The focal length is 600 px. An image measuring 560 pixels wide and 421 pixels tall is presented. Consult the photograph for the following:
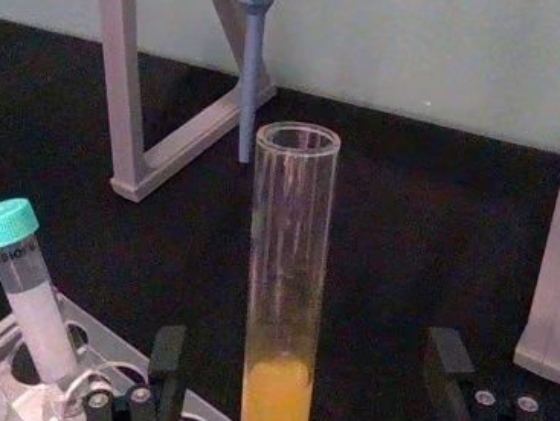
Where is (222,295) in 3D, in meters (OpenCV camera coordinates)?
(-0.032, 0.047, 0.343)

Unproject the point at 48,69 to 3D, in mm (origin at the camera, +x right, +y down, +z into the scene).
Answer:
(-238, -145, 605)

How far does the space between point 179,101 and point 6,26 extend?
34.2 centimetres

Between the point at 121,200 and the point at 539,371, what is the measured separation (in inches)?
11.04

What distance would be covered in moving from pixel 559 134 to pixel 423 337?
18.8 cm

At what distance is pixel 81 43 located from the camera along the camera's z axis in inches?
25.48

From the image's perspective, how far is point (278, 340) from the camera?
0.486 feet

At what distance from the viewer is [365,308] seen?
1.067 ft

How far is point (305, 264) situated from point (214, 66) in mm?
456

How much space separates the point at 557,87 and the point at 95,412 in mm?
352

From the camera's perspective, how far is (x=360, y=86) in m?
0.472

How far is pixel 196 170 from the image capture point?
44.0 centimetres

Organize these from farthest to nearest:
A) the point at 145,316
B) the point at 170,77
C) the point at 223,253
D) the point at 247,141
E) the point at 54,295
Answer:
the point at 170,77
the point at 223,253
the point at 145,316
the point at 247,141
the point at 54,295

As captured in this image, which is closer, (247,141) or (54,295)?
(54,295)

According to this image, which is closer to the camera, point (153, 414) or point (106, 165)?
point (153, 414)

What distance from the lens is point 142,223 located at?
1.310 ft

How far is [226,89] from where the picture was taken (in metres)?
0.529

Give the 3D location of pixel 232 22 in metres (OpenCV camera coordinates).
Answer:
(-0.036, -0.145, 0.451)

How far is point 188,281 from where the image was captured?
35.5 cm

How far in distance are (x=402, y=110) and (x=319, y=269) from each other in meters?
0.347

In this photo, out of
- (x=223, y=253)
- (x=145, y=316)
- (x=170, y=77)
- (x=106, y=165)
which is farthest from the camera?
(x=170, y=77)

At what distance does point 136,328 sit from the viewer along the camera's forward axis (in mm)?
331
